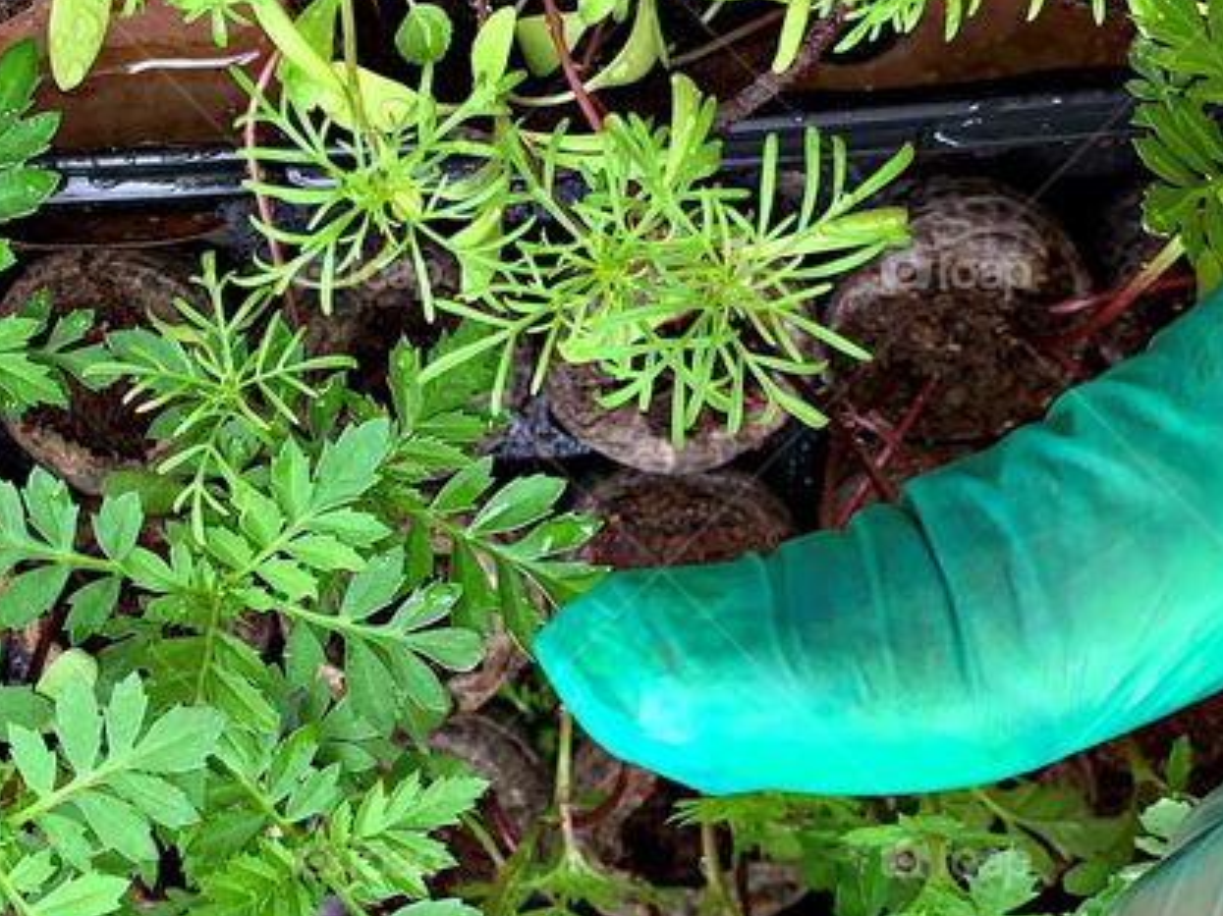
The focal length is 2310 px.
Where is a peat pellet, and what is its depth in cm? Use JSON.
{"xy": [956, 319], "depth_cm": 28.5}
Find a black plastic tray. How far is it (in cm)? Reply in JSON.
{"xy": [938, 134], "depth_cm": 27.9}
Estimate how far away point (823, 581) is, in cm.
21.0
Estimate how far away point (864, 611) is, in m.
0.207
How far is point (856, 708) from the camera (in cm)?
20.8
